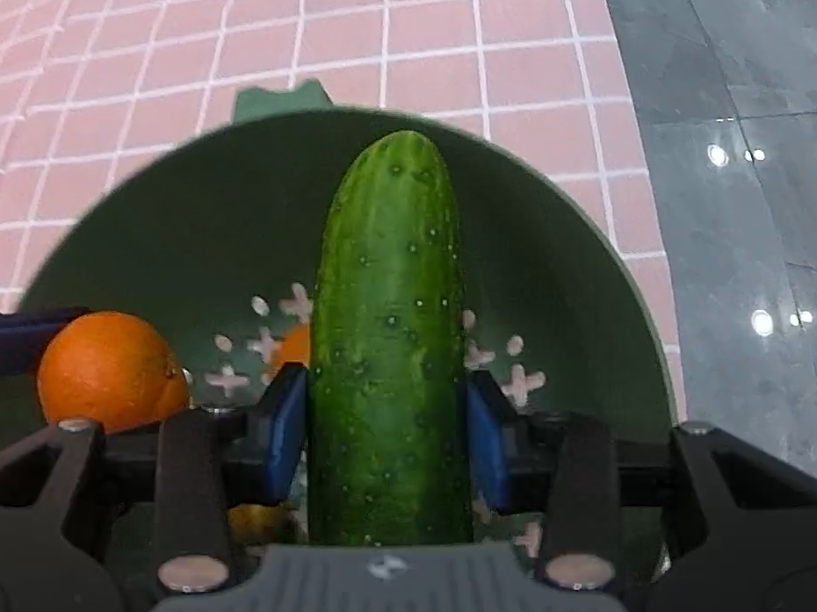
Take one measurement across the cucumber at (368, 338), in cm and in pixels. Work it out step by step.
Real size ≈ 3.1 cm
Endpoints: (312, 340), (465, 336)
Size in the image = √((465 - 312)² + (340 - 336)²) = 153 px
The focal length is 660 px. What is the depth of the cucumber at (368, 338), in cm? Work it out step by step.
Distance = focal length · real size / size in the image = 660 · 3.1 / 153 = 13.4 cm
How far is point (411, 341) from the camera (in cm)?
12.5
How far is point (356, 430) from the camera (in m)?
0.117
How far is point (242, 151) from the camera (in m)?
0.205
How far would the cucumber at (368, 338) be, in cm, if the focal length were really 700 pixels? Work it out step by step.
Distance = focal length · real size / size in the image = 700 · 3.1 / 153 = 14.2 cm
